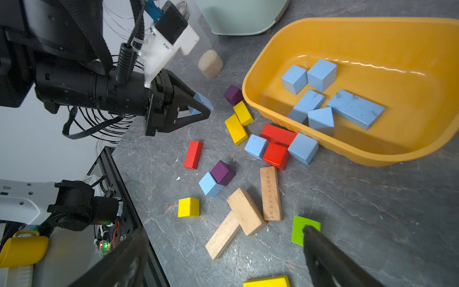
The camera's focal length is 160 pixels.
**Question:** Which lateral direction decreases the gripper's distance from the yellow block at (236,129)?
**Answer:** Right

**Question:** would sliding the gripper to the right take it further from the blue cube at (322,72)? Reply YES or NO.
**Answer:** NO

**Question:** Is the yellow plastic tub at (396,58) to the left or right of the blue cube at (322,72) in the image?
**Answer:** Right

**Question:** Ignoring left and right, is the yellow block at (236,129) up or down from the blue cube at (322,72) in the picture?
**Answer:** Down

